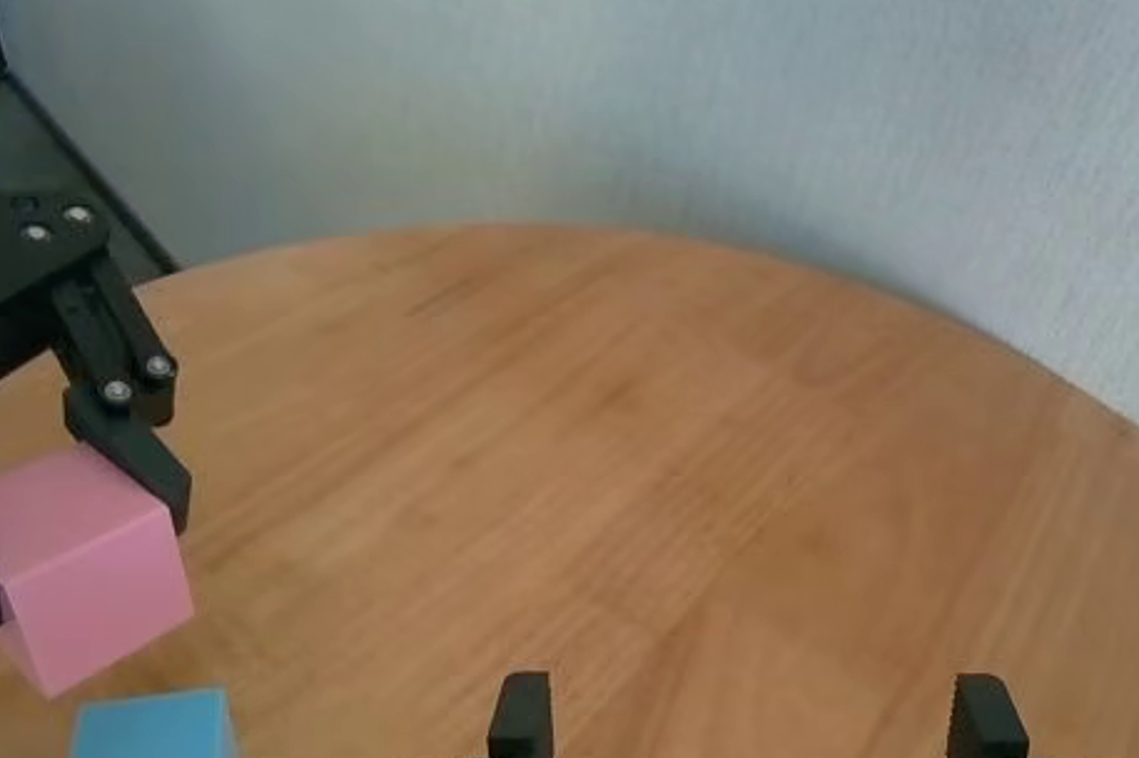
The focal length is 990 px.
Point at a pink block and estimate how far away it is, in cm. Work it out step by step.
Pixel: (76, 542)
Edges: (25, 465), (121, 657)
Size in pixels = sqrt((121 - 25)^2 + (657 - 465)^2) = 215 px
Actual size: about 4.2 cm
Distance = focal length * actual size / size in pixels = 990 * 4.2 / 215 = 19.3 cm
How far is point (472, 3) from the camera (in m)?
0.77
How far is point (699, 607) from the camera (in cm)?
35.2
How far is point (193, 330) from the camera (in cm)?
41.6
